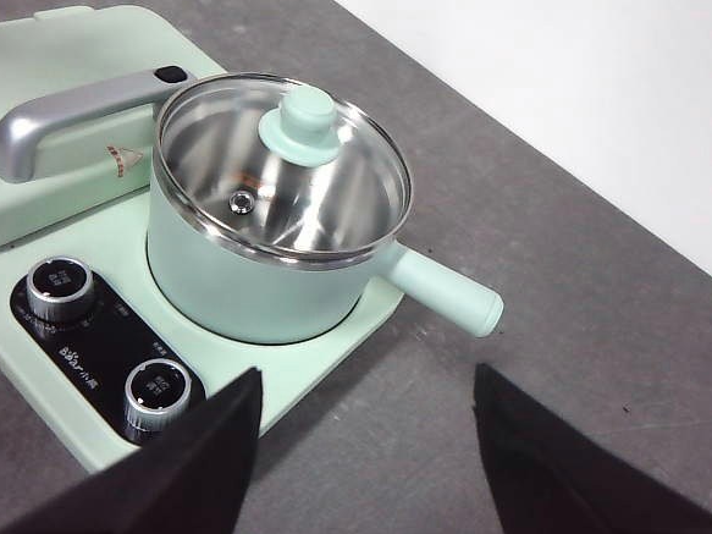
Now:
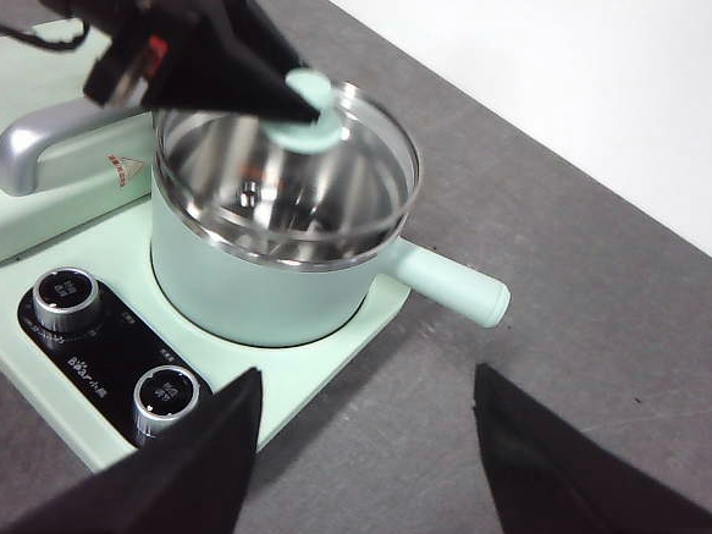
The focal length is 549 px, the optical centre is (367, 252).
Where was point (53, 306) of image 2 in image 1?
[46, 295]
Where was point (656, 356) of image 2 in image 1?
[645, 366]
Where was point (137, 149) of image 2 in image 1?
[137, 140]
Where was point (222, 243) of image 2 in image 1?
[220, 238]
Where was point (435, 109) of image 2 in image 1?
[435, 112]
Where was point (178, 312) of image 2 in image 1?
[172, 305]
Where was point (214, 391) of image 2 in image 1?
[208, 387]
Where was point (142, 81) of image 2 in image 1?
moved
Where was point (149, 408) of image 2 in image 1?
[140, 401]
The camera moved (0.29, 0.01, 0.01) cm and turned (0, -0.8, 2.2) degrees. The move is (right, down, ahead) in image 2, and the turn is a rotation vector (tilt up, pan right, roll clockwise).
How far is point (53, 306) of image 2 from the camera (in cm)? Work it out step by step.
Match in image 1: (46, 295)
Lens distortion: small
Without the rotation = (46, 295) rotated by (0, 0.8, -2.2) degrees = (58, 307)
Disparity in x = 58 - 53 = 5 px, too small to triangulate
Depth by eye ≈ 30.4 cm
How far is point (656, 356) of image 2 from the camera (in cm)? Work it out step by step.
Match in image 1: (645, 366)
Lens distortion: small
Without the rotation = (645, 366) rotated by (0, 0.8, -2.2) degrees = (659, 356)
Disparity in x = 659 - 656 = 3 px, too small to triangulate
Depth by eye ≈ 53.7 cm
